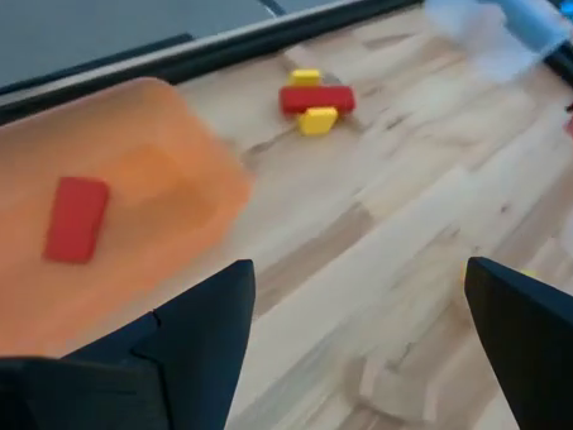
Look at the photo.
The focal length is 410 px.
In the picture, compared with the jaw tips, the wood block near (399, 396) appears lower.
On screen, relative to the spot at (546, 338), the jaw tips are higher.
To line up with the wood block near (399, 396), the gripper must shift right.
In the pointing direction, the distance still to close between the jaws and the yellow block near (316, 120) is 32 cm.
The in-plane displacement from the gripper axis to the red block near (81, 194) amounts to 19 cm left and 4 cm down.
